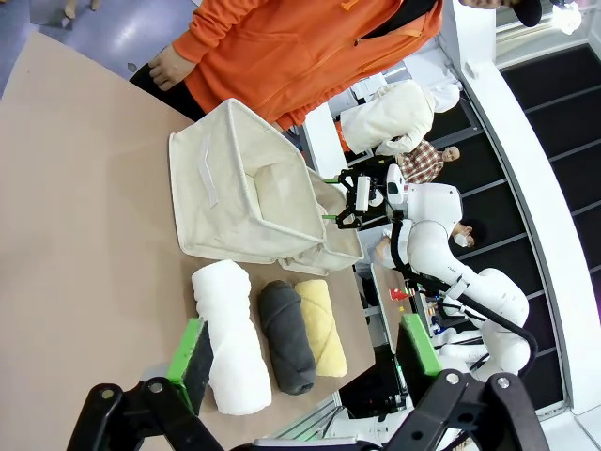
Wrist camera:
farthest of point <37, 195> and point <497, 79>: point <497, 79>
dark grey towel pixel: <286, 334>
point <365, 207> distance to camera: 29.3 inches
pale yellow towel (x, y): <321, 324>
